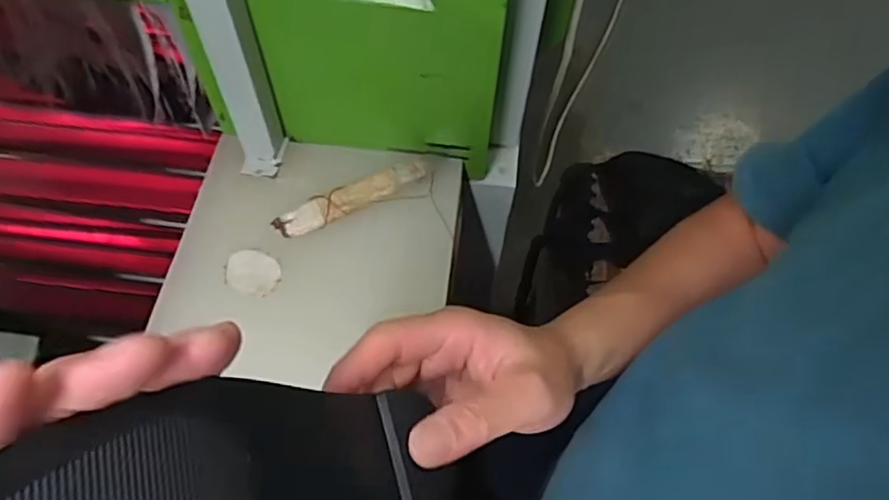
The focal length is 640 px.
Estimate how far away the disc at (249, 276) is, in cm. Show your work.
Edges: (224, 273), (281, 273)
Physical size ~ 4.8 cm
Size in pixels = 281 - 224 = 57 px
Distance from the camera = focal length * physical size / size in pixels = 640 * 4.8 / 57 = 53.9 cm
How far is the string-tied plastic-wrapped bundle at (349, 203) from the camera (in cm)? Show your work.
Edges: (274, 228), (428, 168)
Physical size ~ 15.0 cm
Size in pixels = sqrt((428 - 274)**2 + (228 - 168)**2) = 165 px
Distance from the camera = focal length * physical size / size in pixels = 640 * 15.0 / 165 = 58.2 cm
